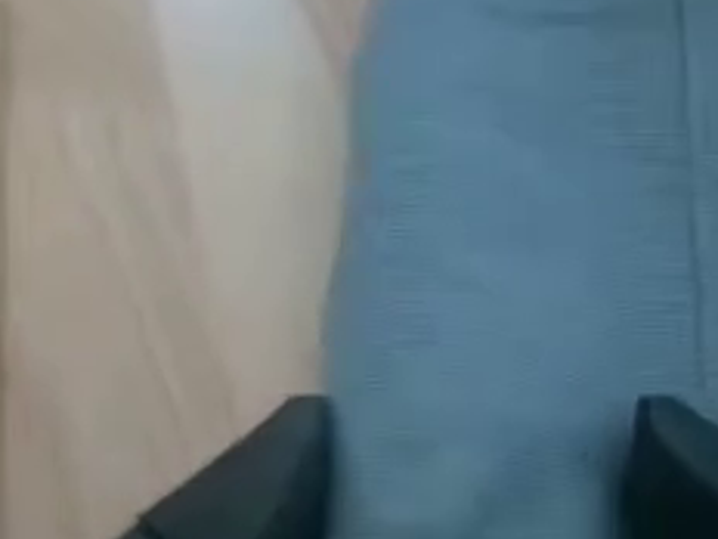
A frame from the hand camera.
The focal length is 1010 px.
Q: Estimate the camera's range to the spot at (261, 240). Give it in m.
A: Somewhere near 0.123 m.
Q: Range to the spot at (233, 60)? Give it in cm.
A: That's 14.7 cm.
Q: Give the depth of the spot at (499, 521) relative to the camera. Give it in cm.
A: It's 9.8 cm away.
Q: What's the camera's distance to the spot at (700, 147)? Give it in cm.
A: It's roughly 12.9 cm from the lens.
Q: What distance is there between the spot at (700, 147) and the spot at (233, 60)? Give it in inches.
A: approx 2.6 in
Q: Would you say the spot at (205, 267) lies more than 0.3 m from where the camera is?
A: no
